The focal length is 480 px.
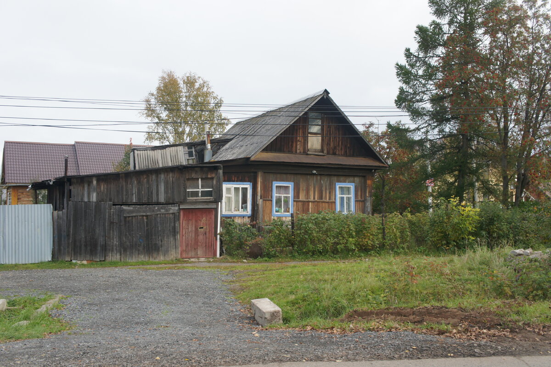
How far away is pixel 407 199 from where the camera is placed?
29.1 m

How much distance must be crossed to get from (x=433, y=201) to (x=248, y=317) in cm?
1973

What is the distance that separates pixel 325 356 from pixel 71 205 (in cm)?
1334

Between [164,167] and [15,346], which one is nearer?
[15,346]

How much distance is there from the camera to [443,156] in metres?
27.2

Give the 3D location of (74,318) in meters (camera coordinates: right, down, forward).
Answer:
(-3.49, 2.34, 8.40)

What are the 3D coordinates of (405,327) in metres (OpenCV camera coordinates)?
(1.92, 2.14, 7.17)

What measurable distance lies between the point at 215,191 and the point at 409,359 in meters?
13.3

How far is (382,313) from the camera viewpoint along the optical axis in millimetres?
8141

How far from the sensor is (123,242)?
17.1 metres

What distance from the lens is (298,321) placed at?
8203 millimetres

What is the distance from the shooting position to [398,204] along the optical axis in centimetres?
3097

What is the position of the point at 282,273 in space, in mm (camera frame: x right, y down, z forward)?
(198, 2498, 13406)

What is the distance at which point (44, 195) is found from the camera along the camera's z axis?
32438mm

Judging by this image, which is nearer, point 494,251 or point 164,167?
point 494,251

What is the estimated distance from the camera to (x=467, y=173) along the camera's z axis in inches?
1030

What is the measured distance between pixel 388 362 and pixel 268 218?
50.0 feet

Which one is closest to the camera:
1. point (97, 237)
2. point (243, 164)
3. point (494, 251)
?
point (494, 251)

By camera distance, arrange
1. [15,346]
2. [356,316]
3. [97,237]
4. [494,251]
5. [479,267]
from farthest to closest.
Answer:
1. [97,237]
2. [494,251]
3. [479,267]
4. [356,316]
5. [15,346]

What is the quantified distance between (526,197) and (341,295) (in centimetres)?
2697

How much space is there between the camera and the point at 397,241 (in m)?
18.4

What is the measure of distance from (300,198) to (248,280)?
924cm

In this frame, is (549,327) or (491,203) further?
(491,203)
